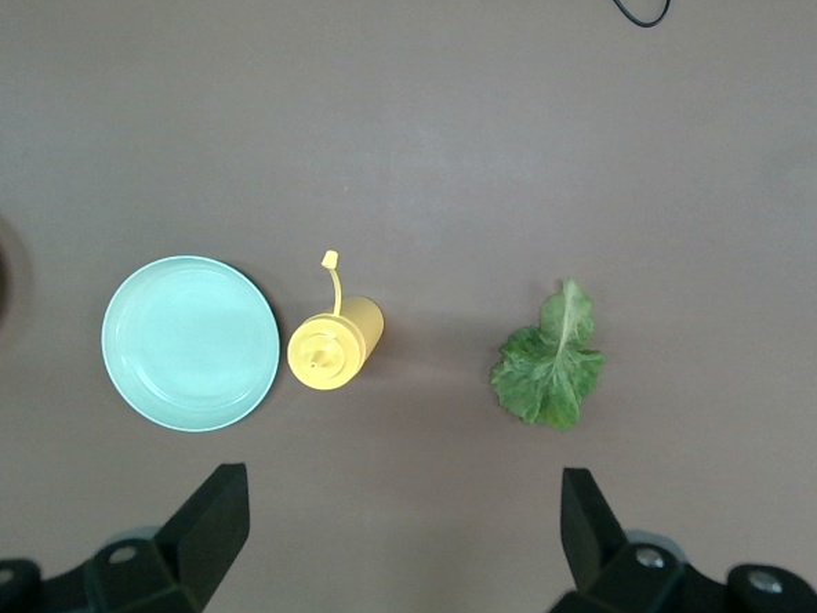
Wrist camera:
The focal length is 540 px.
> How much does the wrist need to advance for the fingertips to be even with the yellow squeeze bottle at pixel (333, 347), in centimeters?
27.5
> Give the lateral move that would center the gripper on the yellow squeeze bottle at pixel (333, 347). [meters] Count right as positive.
-0.079
